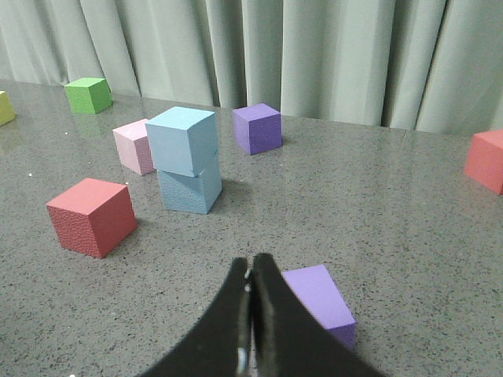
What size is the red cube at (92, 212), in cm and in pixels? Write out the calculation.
True size: about 9.0 cm
Endpoints: (81, 182), (108, 252)
Apparent size = sqrt((108 - 81)^2 + (252 - 182)^2) = 75 px
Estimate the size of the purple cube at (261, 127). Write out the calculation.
True size: about 7.9 cm
Endpoints: (235, 134), (281, 122)
Apparent size = sqrt((281 - 235)^2 + (134 - 122)^2) = 48 px
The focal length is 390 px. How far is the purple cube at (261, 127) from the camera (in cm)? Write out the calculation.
Depth = focal length * true size / apparent size = 390 * 7.9 / 48 = 64.2 cm
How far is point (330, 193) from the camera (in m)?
0.518
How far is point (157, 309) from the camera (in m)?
0.364
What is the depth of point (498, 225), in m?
0.441
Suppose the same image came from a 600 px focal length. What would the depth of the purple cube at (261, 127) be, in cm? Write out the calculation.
Depth = focal length * true size / apparent size = 600 * 7.9 / 48 = 98.8 cm
